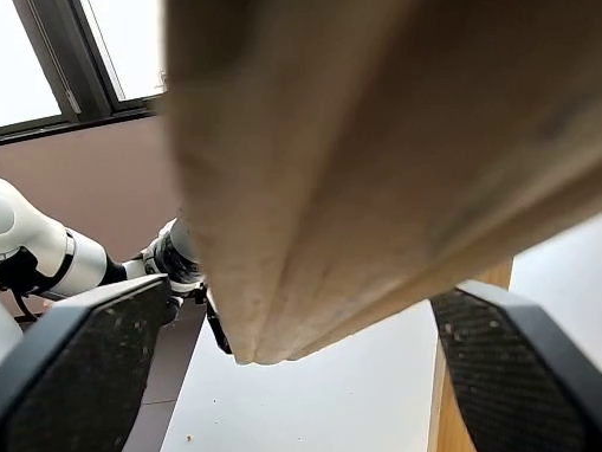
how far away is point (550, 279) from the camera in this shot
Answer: Roughly 494 millimetres
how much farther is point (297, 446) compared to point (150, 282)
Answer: Roughly 246 millimetres
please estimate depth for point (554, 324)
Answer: Roughly 64 millimetres
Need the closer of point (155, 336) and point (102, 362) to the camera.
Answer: Point (102, 362)
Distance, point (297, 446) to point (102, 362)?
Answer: Roughly 335 millimetres
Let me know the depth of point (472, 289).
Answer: Roughly 83 millimetres
